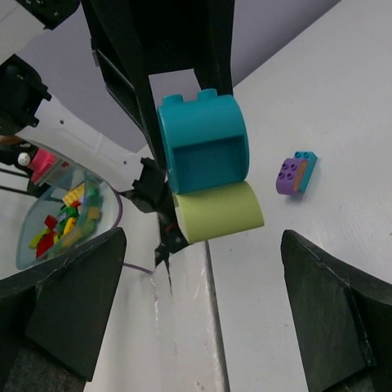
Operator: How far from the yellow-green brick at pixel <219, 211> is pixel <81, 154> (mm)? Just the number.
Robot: 439
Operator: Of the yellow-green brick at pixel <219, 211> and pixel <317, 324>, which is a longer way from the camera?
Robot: yellow-green brick at pixel <219, 211>
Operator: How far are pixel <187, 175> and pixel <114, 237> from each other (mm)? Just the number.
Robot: 40
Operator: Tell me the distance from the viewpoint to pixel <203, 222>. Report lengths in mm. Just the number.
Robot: 125
